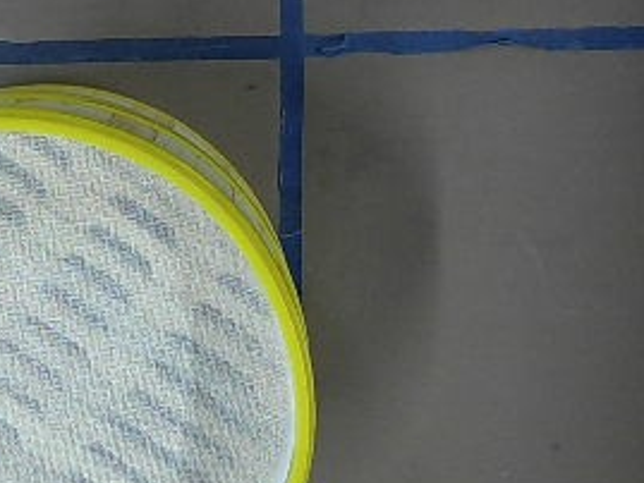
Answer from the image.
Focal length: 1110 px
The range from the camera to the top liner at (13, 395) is 0.415 metres.
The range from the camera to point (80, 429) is 0.420 metres.
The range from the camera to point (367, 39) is 0.487 metres.
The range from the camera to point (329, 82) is 0.489 metres.
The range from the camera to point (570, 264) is 0.514 metres.
